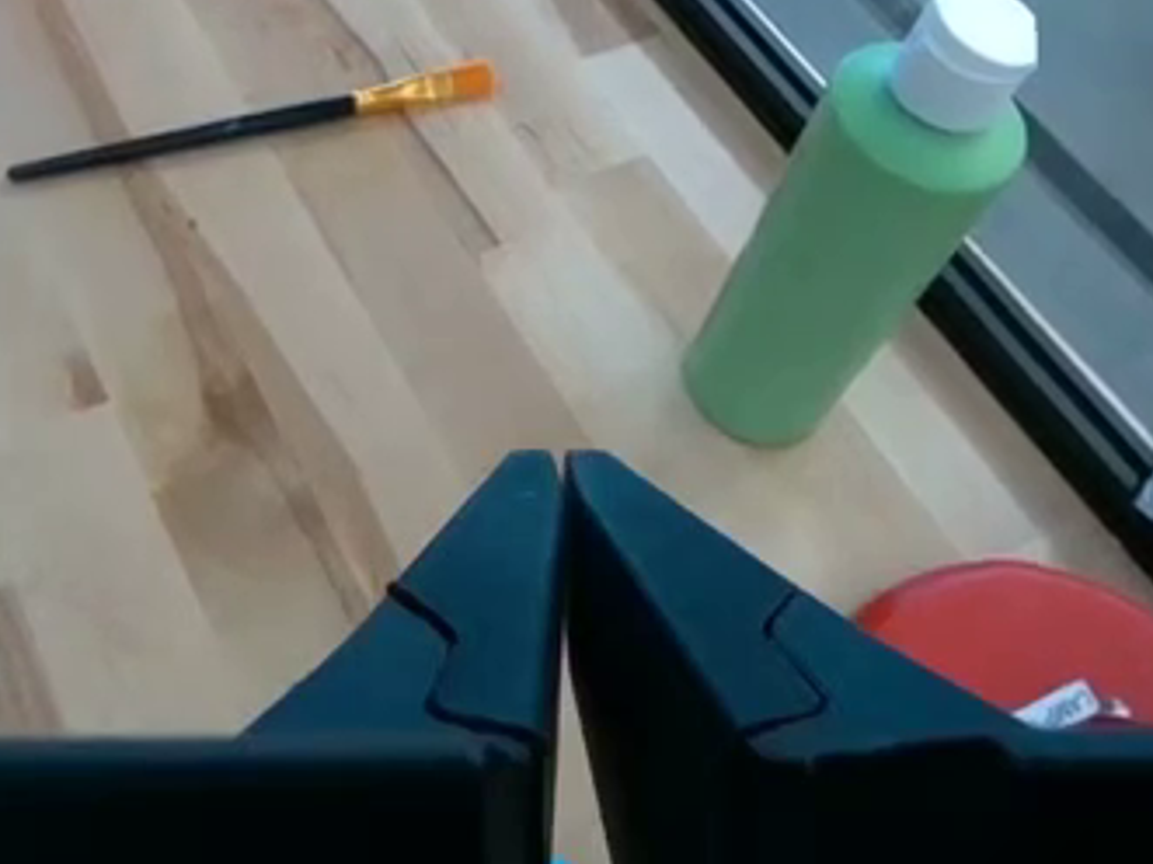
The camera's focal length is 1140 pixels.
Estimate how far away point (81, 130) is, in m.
0.41
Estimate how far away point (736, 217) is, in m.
0.43
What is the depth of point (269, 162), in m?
0.42
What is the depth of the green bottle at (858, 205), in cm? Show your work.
Actual size: about 4.6 cm
Endpoints: (795, 158), (940, 267)
Size in the image = sqrt((940 - 795)^2 + (267 - 158)^2) = 181 px
Depth = focal length * actual size / size in the image = 1140 * 4.6 / 181 = 29.0 cm
